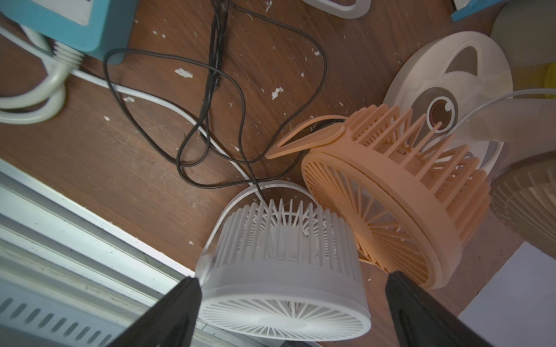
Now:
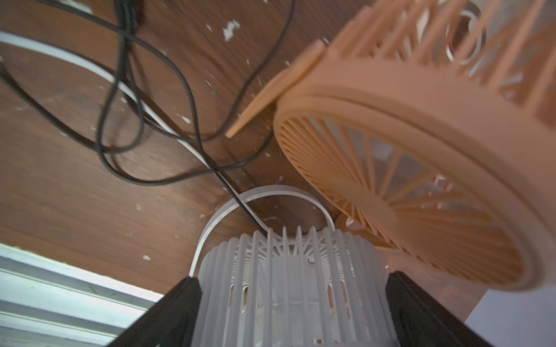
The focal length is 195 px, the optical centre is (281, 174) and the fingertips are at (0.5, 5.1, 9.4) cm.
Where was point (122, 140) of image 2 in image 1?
[193, 158]
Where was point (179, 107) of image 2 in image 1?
[234, 140]
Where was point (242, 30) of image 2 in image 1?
[284, 93]
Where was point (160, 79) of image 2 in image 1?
[224, 121]
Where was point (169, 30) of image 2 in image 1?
[236, 90]
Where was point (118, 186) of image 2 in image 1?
[184, 188]
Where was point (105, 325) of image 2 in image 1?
[151, 289]
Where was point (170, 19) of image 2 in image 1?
[239, 84]
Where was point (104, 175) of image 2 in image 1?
[176, 180]
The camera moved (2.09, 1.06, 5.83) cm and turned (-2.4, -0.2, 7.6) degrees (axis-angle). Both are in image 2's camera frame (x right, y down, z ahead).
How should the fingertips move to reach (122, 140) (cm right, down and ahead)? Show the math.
In image 1: (193, 158)
Lens distortion: small
With the camera's turn undone = (193, 158) rotated by (2.4, 0.2, -7.6) degrees = (192, 162)
Disparity in x = 192 - 122 = 70 px
Pixels from centre = 192 - 281 = -89 px
Depth = (focal length · move right - pixels from centre · move ahead) / disparity = (195 · 2.09 - (-89) · 5.83) / 70 = (407.55 - (-518.87)) / 70 = 926.42 / 70 = 13.2 cm
Right of the camera = (x - centre x) · depth / focal length = (122 - 281) · 13.2 / 195 = -10.8 cm
Down from the camera = (y - centre y) · depth / focal length = (140 - 174) · 13.2 / 195 = -2.3 cm
Offset = (right, down, depth) - fingertips = (-10.8, -2.3, 13.2) - (0.5, 5.1, 9.4) = (-11.3, -7.4, 3.8) cm
Between the fingers? no
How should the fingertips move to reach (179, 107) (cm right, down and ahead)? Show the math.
In image 1: (234, 140)
Lens distortion: small
With the camera's turn undone = (234, 140) rotated by (2.4, 0.2, -7.6) degrees = (230, 138)
Disparity in x = 230 - 179 = 51 px
Pixels from centre = 230 - 281 = -51 px
Depth = (focal length · move right - pixels from centre · move ahead) / disparity = (195 · 2.09 - (-51) · 5.83) / 51 = (407.55 - (-297.33)) / 51 = 704.88 / 51 = 13.8 cm
Right of the camera ≈ -7.2 cm
Down from the camera ≈ -4.4 cm
Offset = (right, down, depth) - fingertips = (-7.2, -4.4, 13.8) - (0.5, 5.1, 9.4) = (-7.7, -9.5, 4.4) cm
Between the fingers? no
